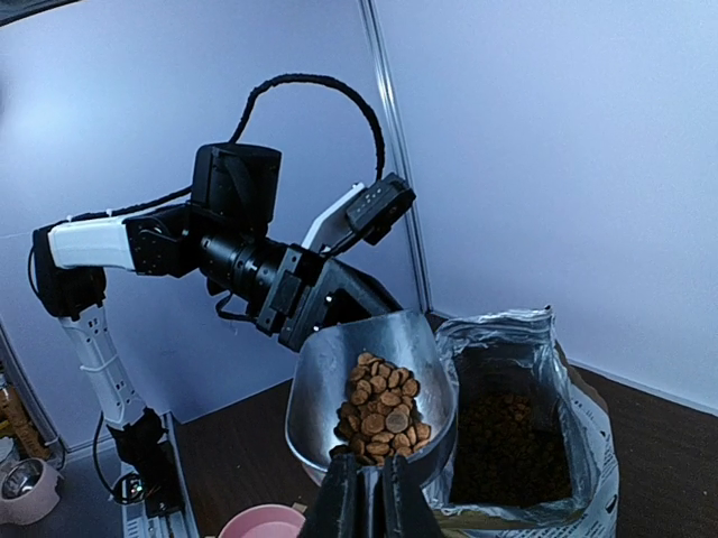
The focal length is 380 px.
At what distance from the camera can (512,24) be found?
0.569 metres

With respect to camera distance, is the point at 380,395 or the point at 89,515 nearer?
the point at 380,395

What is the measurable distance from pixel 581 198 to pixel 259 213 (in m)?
0.548

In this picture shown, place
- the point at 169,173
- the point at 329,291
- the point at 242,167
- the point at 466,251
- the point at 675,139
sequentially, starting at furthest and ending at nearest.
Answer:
1. the point at 466,251
2. the point at 169,173
3. the point at 675,139
4. the point at 242,167
5. the point at 329,291

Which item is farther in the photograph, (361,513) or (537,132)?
(537,132)

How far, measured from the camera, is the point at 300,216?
83.9cm

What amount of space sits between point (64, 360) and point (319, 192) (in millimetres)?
681

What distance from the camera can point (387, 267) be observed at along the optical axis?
988mm

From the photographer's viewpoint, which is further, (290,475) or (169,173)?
(169,173)

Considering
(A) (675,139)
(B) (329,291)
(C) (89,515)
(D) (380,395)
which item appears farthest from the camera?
(C) (89,515)

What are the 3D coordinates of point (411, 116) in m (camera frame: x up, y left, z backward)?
(0.373, -0.115, -0.891)

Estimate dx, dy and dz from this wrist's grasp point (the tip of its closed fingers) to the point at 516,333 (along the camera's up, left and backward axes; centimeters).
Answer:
(0.2, -11.7, -18.6)

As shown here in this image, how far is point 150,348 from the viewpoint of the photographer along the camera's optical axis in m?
0.703

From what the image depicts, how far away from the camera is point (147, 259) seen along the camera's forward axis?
31.1cm

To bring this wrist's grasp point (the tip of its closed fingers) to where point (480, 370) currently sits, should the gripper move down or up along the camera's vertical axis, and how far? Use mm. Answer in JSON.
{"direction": "down", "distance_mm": 36}

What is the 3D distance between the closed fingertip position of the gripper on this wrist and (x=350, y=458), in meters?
0.010

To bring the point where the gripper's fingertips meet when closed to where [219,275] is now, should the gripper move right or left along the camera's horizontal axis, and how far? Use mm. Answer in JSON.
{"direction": "left", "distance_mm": 123}

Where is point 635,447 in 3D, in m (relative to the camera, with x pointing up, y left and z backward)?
(-0.266, -0.397, -0.415)

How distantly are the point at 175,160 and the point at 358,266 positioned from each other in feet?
1.625

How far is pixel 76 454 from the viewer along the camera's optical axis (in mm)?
597

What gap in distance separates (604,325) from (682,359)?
167mm

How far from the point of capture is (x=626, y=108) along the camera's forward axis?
45.7cm

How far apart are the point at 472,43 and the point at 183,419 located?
3.380 feet

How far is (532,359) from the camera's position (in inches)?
11.52

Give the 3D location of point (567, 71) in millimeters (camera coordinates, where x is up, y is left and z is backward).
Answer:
(330, -341, -522)

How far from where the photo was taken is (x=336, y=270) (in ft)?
0.810

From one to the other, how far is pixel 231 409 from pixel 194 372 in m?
0.118
